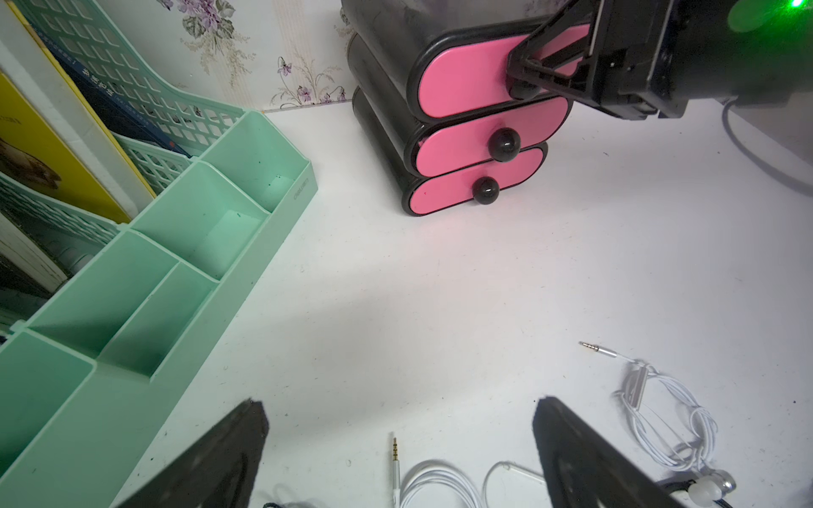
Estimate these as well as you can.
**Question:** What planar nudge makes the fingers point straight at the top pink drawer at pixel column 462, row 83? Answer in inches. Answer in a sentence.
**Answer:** Depth aside, aligning with the top pink drawer at pixel column 462, row 83 needs a move of 1.9 inches to the right and 3.8 inches up.

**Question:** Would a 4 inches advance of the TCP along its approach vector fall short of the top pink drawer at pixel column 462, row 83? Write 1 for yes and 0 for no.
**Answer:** 1

